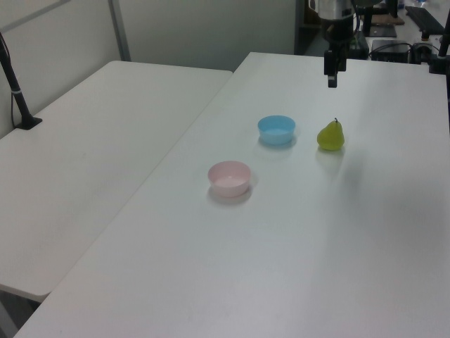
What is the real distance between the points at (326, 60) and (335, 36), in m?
0.058
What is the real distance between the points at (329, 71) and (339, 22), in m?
0.113
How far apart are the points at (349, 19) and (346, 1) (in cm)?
5.9
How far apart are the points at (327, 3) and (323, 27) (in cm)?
6.7
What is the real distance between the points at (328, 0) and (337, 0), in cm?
1.9
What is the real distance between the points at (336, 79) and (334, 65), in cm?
5.3
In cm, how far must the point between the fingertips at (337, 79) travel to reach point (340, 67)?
4.5
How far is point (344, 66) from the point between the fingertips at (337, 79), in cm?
4.7
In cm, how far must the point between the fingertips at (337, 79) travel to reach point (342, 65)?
4.7
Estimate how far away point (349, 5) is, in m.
0.968
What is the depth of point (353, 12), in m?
0.985
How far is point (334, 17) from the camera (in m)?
0.983
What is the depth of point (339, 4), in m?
0.962
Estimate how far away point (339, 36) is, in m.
1.014
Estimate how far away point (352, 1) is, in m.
0.878
